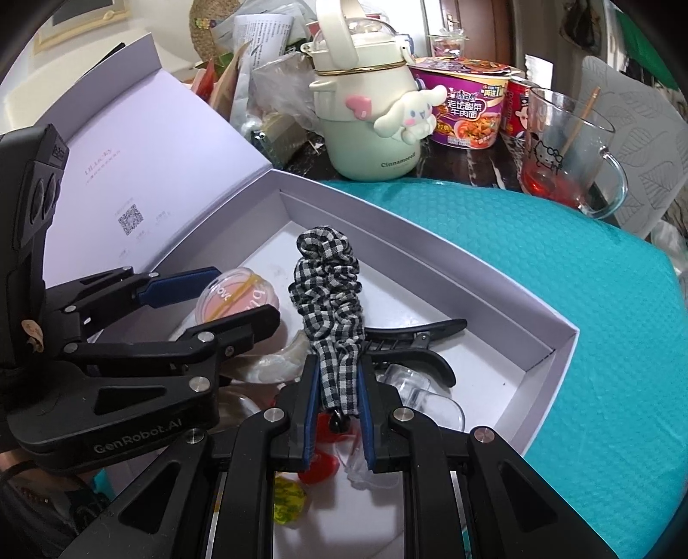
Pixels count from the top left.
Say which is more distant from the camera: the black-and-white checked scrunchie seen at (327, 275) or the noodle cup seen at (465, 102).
The noodle cup
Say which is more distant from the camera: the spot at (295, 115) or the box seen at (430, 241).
The spot at (295, 115)
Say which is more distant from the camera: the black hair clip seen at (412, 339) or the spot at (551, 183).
The spot at (551, 183)
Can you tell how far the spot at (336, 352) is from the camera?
11.2 cm
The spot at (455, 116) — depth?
22.8 cm
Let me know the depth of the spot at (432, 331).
12.9 cm
